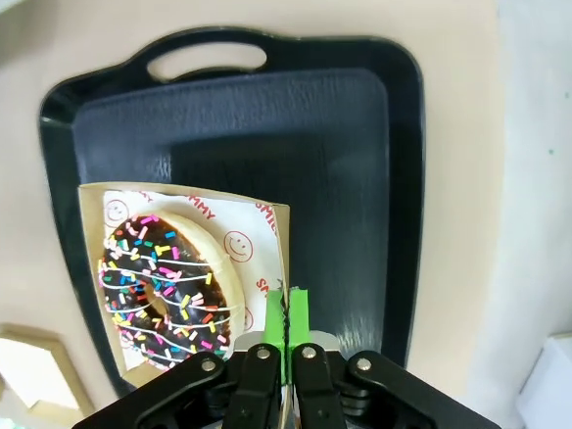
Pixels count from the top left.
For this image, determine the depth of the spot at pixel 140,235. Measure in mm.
about 161 mm
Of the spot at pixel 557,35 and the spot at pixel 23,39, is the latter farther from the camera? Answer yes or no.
no
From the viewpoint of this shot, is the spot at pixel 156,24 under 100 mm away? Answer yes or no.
no
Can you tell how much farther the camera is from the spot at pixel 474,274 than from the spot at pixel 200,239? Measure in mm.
about 121 mm
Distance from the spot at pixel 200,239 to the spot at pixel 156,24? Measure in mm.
about 179 mm
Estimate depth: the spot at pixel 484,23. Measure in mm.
about 214 mm
